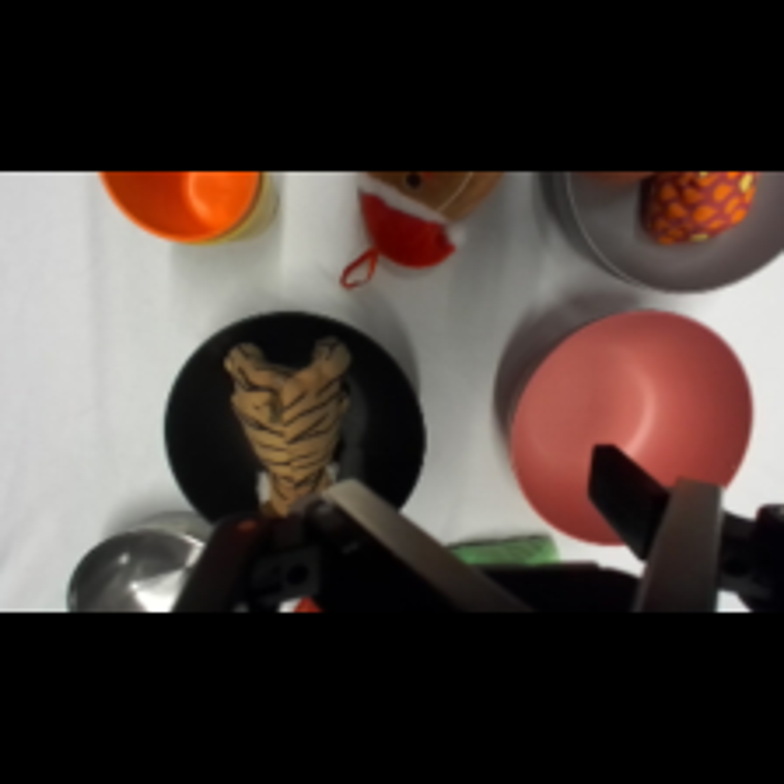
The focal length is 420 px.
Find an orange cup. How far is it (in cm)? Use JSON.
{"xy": [183, 197], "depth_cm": 30.2}
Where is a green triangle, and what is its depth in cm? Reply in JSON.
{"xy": [509, 551], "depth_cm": 36.8}
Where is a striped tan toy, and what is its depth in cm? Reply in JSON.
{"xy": [288, 411], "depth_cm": 25.9}
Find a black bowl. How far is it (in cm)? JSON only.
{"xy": [201, 421], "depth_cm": 31.3}
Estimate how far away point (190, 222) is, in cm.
29.7
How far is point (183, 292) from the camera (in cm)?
32.2
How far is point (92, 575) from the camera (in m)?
0.327
